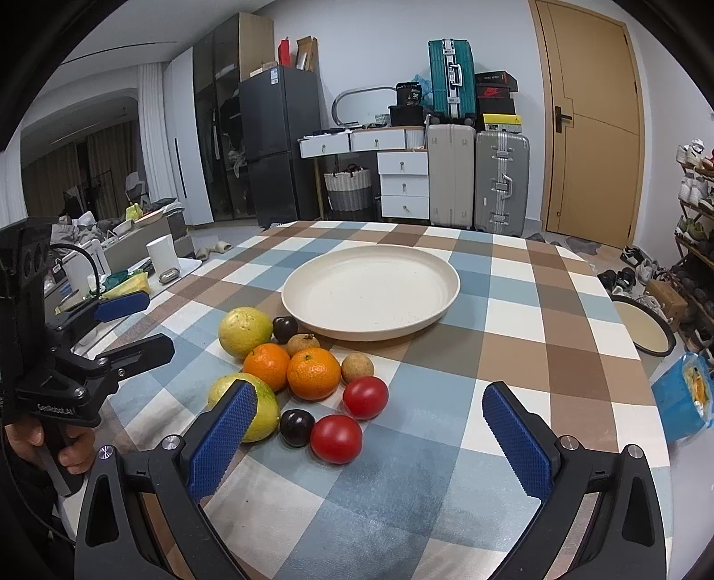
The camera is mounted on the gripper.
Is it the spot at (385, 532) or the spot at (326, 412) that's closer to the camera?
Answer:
the spot at (385, 532)
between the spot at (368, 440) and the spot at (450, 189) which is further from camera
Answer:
the spot at (450, 189)
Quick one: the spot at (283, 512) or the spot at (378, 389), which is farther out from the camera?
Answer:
the spot at (378, 389)
